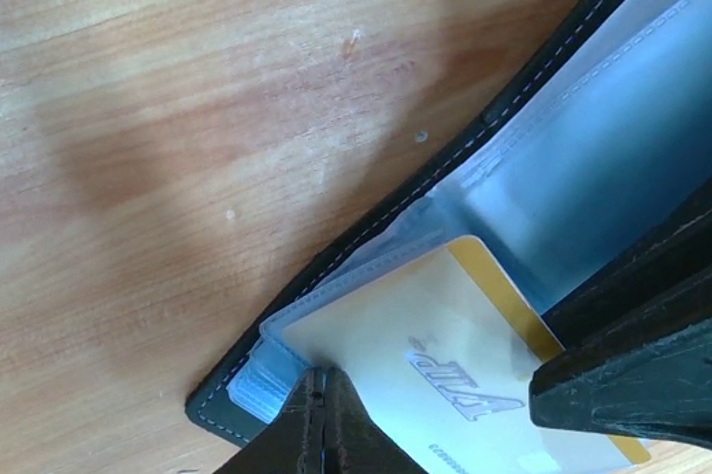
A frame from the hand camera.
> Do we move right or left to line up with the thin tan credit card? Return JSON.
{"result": "right"}
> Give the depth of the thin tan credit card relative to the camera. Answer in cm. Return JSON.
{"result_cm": 13.2}
